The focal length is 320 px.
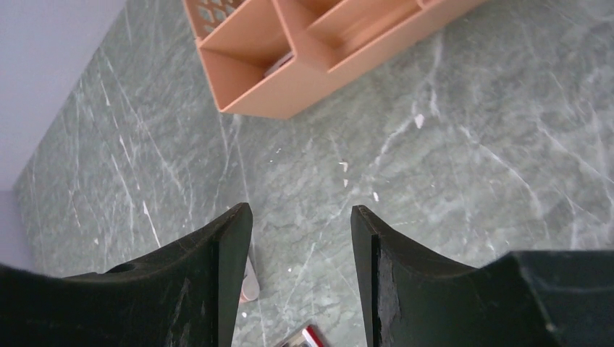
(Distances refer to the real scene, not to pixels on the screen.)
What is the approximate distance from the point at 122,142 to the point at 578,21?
0.561 m

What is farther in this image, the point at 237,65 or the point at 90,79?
the point at 90,79

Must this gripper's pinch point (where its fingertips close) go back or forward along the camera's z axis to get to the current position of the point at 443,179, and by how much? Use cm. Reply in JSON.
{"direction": "forward", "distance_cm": 10.3}

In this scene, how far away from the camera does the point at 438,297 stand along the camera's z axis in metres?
0.048

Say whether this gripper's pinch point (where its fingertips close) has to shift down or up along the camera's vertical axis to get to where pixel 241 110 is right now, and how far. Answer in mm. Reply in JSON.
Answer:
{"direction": "up", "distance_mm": 70}

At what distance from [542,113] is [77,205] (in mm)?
729

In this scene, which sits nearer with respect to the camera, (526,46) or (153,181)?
(526,46)

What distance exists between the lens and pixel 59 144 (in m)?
0.618

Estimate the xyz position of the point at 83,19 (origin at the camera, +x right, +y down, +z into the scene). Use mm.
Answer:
(-344, -230, 467)

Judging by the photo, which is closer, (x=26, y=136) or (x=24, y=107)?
(x=24, y=107)

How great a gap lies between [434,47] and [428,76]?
0.074ft

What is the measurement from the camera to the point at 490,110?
0.232m

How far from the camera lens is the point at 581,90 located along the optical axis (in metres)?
0.204

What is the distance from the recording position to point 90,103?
0.544 m

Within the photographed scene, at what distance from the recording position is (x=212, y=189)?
15.50 inches

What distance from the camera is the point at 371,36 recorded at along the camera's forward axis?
263mm

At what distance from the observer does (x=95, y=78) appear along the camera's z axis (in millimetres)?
528

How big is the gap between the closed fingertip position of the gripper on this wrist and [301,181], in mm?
174

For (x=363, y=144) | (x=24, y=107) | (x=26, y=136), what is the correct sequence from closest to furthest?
(x=363, y=144), (x=24, y=107), (x=26, y=136)

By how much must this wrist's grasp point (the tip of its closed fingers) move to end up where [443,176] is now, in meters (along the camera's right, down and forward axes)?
(0.111, -0.015, 0.102)

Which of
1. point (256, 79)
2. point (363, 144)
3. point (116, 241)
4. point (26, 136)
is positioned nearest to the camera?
point (363, 144)

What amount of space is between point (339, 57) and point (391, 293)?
23.5cm

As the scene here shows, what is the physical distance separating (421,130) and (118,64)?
0.477 meters

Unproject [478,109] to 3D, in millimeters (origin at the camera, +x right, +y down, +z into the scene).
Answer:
(125, -47, 236)

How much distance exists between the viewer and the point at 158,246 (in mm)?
464

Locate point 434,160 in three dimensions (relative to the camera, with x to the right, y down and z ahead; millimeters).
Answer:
(99, -9, 255)

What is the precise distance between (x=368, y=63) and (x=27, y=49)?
53.6 centimetres
